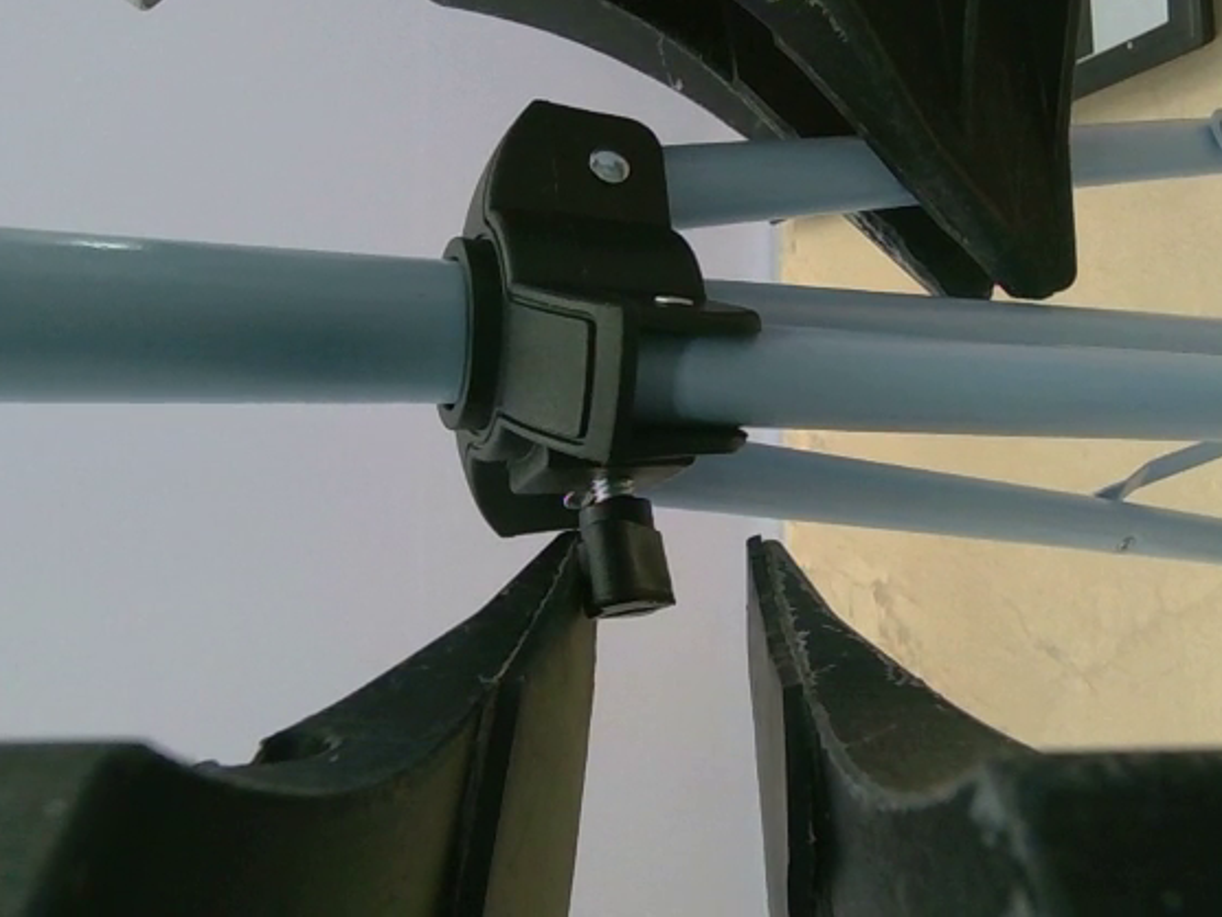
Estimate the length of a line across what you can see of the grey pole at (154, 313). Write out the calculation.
True span ≈ 1.8 cm
Opposite edges: (154, 242), (154, 400)
Span in pixels = 400 - 242 = 158 px
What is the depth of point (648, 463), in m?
0.12
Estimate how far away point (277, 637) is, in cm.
53.4
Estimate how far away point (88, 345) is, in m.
0.10
